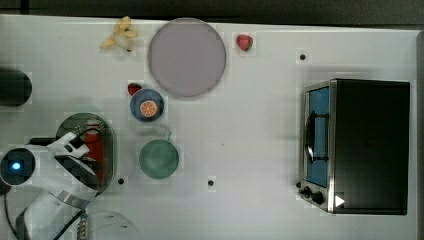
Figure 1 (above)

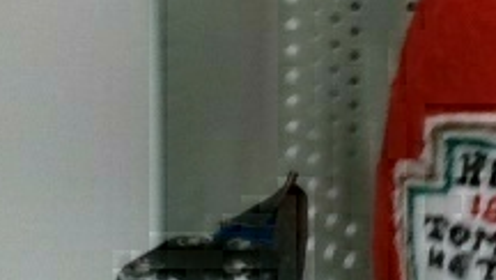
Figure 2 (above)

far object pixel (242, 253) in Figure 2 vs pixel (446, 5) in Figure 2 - Pixel (446, 5) in Figure 2
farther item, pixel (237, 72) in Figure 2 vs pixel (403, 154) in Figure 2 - Pixel (237, 72) in Figure 2
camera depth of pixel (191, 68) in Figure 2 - 20.0 cm
